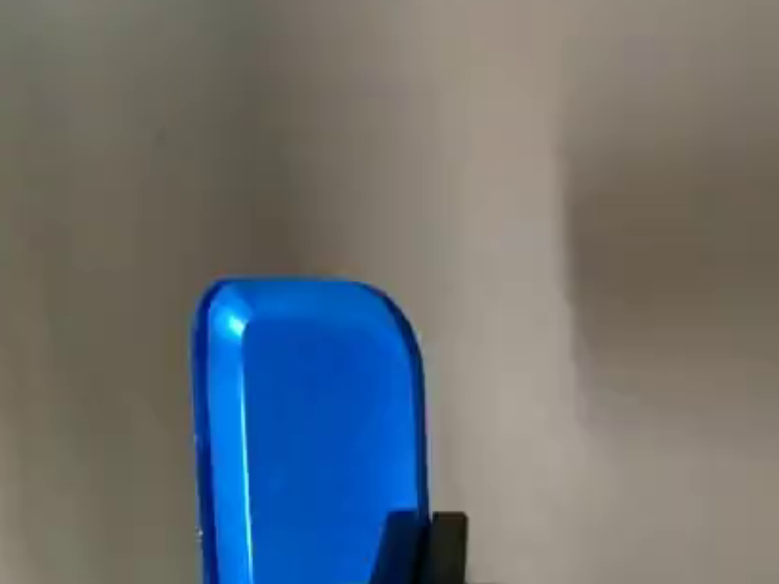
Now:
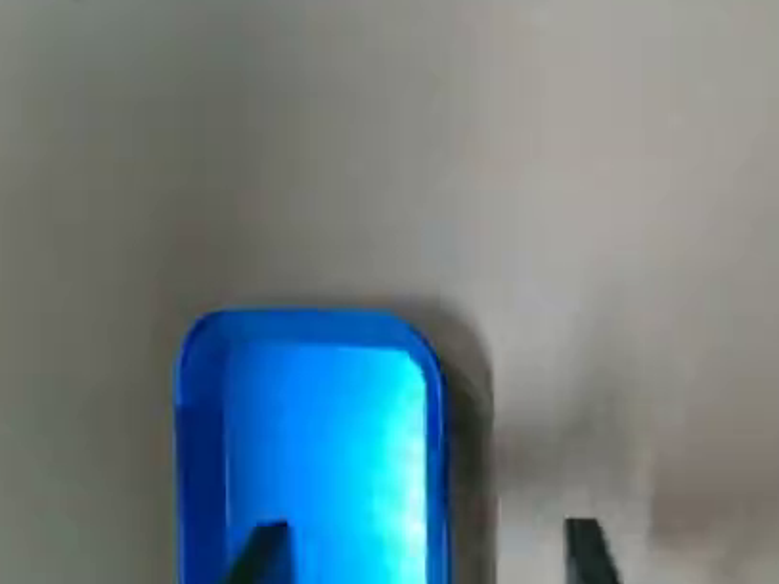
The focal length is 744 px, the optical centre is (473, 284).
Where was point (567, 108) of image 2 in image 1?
[492, 167]
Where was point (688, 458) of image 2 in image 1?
[595, 367]
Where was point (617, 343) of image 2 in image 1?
[544, 305]
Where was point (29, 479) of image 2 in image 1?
[192, 458]
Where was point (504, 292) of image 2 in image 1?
[475, 284]
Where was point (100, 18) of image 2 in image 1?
[187, 140]
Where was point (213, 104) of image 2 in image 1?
[274, 190]
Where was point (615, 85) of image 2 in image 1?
[517, 150]
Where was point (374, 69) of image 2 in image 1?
[373, 156]
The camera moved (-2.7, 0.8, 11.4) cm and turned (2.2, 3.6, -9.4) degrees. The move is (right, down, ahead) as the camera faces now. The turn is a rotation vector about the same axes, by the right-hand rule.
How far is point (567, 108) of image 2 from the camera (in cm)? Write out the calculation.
Same point in image 1: (492, 167)
Lens distortion: small
Corrected for the turn = (492, 167) rotated by (-2.2, -3.6, 9.4) degrees = (462, 197)
Disparity in x = 462 - 567 = -105 px
Pixels from centre = 462 - 473 = -11 px
Depth = (focal length * move right - pixels from centre * move ahead) / disparity = (744 * (-2.7) - (-11) * 11.4) / (-105) = (-2008.8 - (-125.4)) / (-105) = -1883.4 / (-105) = 17.9 cm
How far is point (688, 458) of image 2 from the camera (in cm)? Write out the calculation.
Same point in image 1: (595, 367)
Lens distortion: small
Corrected for the turn = (595, 367) rotated by (-2.2, -3.6, 9.4) degrees = (531, 410)
Disparity in x = 531 - 688 = -157 px
Pixels from centre = 531 - 473 = 58 px
Depth = (focal length * move right - pixels from centre * move ahead) / disparity = (744 * (-2.7) - 58 * 11.4) / (-157) = (-2008.8 - 661.2) / (-157) = -2670 / (-157) = 17.0 cm
